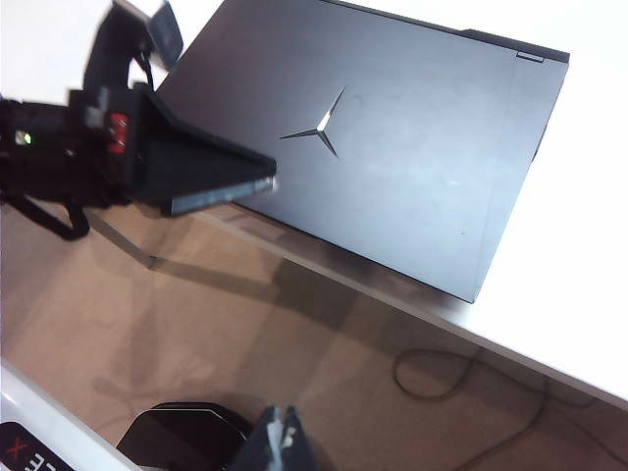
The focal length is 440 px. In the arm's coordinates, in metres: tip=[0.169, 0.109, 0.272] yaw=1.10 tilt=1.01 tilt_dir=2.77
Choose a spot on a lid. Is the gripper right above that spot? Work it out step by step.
Lid: pixel (392, 137)
Going straight down, the gripper lands at: (387, 452)
Gap right in the image ≈ 0.033 m
Gap up in the image ≈ 0.248 m
Image right, in the arm's axes = (cos(yaw), sin(yaw)) = (cos(1.10), sin(1.10)) = (0.454, 0.891)
Image up, in the arm's axes = (-sin(yaw), cos(yaw)) = (-0.891, 0.454)
Move = gap right * image right + gap up * image up = 0.033 * (0.454, 0.891) + 0.248 * (-0.891, 0.454) = (-0.206, 0.142) m
Target = tip + move = (0.169, 0.109) + (-0.206, 0.142) = (-0.037, 0.251) m
Length of the move = sqrt((-0.206)^2 + 0.142^2) = 0.250 m
Lined up (within 0.02 m)? 0.250 >= 0.02, so no
